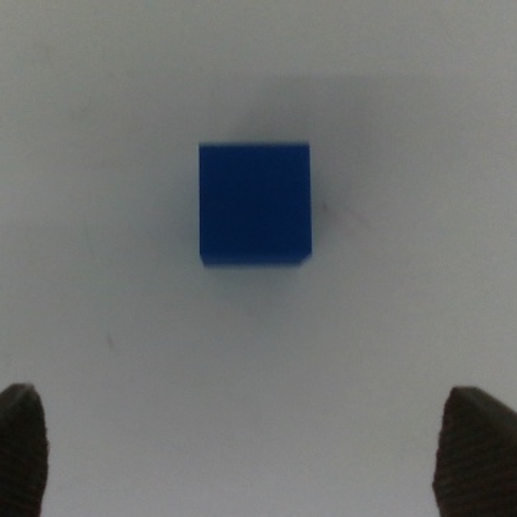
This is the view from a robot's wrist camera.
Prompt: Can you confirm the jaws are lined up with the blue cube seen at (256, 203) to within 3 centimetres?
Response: Yes.

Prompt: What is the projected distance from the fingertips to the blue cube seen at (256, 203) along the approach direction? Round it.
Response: 18 centimetres.

